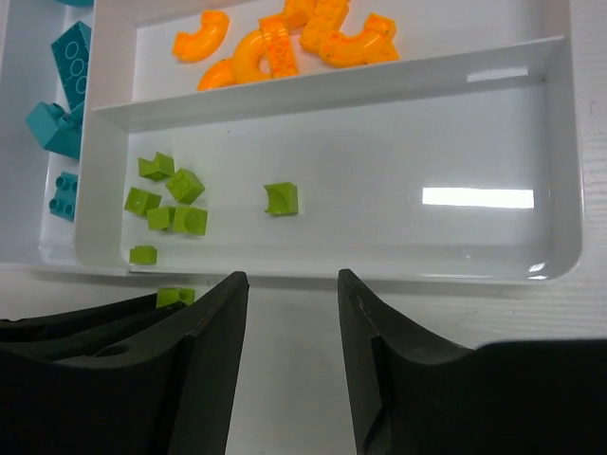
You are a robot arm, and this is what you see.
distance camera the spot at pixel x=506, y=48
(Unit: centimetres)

16.3 cm

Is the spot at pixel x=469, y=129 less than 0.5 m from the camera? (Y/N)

Y

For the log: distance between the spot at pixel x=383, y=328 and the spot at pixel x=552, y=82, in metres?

0.159 m

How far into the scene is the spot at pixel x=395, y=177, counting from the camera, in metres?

0.200 m

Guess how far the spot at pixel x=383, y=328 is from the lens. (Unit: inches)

3.4 in

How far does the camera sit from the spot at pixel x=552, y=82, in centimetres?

17.3 cm

